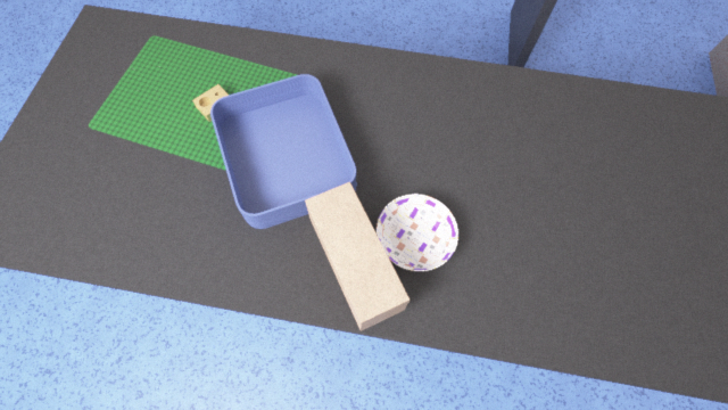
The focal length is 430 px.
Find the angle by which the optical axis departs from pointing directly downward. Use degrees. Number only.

24

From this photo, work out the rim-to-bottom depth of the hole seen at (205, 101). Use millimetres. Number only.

16

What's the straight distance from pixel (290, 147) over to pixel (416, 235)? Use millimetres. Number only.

344

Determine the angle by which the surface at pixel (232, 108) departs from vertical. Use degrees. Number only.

0

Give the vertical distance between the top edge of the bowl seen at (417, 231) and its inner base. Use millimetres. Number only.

38

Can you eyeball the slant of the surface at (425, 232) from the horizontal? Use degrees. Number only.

0

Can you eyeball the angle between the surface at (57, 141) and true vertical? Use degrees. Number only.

90

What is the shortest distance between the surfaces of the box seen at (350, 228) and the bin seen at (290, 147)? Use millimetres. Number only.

8

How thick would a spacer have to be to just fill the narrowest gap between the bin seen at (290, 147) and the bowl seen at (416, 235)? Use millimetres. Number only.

80

